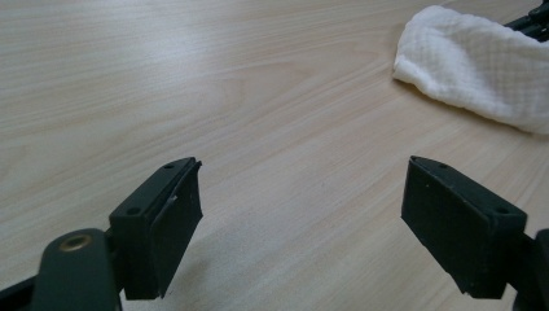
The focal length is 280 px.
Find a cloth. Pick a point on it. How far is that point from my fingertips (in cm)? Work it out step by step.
Where the fingertips would meet: at (298, 174), depth ~ 11.4 cm
Cloth: at (471, 61), depth ~ 23.1 cm
Ahead = object depth - fingertip depth = 23.1 - 11.4 = 11.7 cm
Right of the fingertips ~ 15.4 cm
Down from the fingertips ~ -8.6 cm
Distance = sqrt(ahead**2 + right**2 + down**2) = sqrt(11.7**2 + 15.4**2 + (-8.6)**2) = 21.2 cm
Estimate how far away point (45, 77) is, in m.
0.168
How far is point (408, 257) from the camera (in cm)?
14.6
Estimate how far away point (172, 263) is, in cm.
7.6
